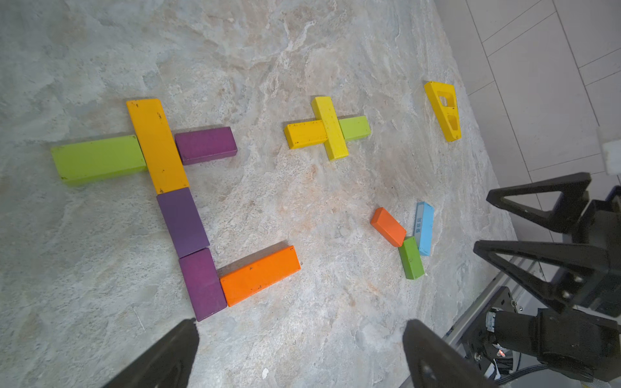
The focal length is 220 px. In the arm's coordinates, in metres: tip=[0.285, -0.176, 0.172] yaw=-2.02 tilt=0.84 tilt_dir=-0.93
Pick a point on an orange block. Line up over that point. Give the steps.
Orange block: pixel (255, 276)
Going straight down, the gripper lands at: (236, 291)
Gap right in the image ≈ 0.019 m
Gap up in the image ≈ 0.011 m
Image right, in the arm's axes = (cos(yaw), sin(yaw)) = (cos(-2.02), sin(-2.02)) = (-0.434, -0.901)
Image up, in the arm's axes = (-sin(yaw), cos(yaw)) = (0.901, -0.434)
Move = gap right * image right + gap up * image up = 0.019 * (-0.434, -0.901) + 0.011 * (0.901, -0.434) = (0.002, -0.022) m
Goal = tip + move = (0.285, -0.176) + (0.002, -0.022) = (0.287, -0.198) m
Distance to move = sqrt(0.002^2 + (-0.022)^2) = 0.022 m
Already lined up (within 0.02 m)? 0.022 >= 0.02, so no
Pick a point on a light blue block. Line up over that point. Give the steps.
Light blue block: pixel (423, 224)
Going straight down, the gripper lands at: (236, 291)
Gap right in the image ≈ 0.309 m
Gap up in the image ≈ 0.085 m
Image right, in the arm's axes = (cos(yaw), sin(yaw)) = (cos(-2.02), sin(-2.02)) = (-0.434, -0.901)
Image up, in the arm's axes = (-sin(yaw), cos(yaw)) = (0.901, -0.434)
Move = gap right * image right + gap up * image up = 0.309 * (-0.434, -0.901) + 0.085 * (0.901, -0.434) = (-0.058, -0.315) m
Goal = tip + move = (0.285, -0.176) + (-0.058, -0.315) = (0.227, -0.491) m
Distance to move = sqrt((-0.058)^2 + (-0.315)^2) = 0.320 m
Already lined up (within 0.02 m)? 0.320 >= 0.02, so no
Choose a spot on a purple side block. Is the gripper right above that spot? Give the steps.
Purple side block: pixel (205, 144)
Going straight down, the gripper lands at: (236, 291)
Gap right in the image ≈ -0.044 m
Gap up in the image ≈ 0.139 m
Image right, in the arm's axes = (cos(yaw), sin(yaw)) = (cos(-2.02), sin(-2.02)) = (-0.434, -0.901)
Image up, in the arm's axes = (-sin(yaw), cos(yaw)) = (0.901, -0.434)
Move = gap right * image right + gap up * image up = -0.044 * (-0.434, -0.901) + 0.139 * (0.901, -0.434) = (0.144, -0.021) m
Goal = tip + move = (0.285, -0.176) + (0.144, -0.021) = (0.429, -0.197) m
Distance to move = sqrt(0.144^2 + (-0.021)^2) = 0.146 m
Lined up (within 0.02 m)? 0.146 >= 0.02, so no
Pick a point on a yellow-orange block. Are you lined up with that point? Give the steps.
Yellow-orange block: pixel (152, 128)
Going straight down, the gripper lands at: (236, 291)
Gap right in the image ≈ -0.091 m
Gap up in the image ≈ 0.143 m
Image right, in the arm's axes = (cos(yaw), sin(yaw)) = (cos(-2.02), sin(-2.02)) = (-0.434, -0.901)
Image up, in the arm's axes = (-sin(yaw), cos(yaw)) = (0.901, -0.434)
Move = gap right * image right + gap up * image up = -0.091 * (-0.434, -0.901) + 0.143 * (0.901, -0.434) = (0.168, 0.020) m
Goal = tip + move = (0.285, -0.176) + (0.168, 0.020) = (0.453, -0.156) m
Distance to move = sqrt(0.168^2 + 0.020^2) = 0.169 m
Lined up (within 0.02 m)? 0.169 >= 0.02, so no
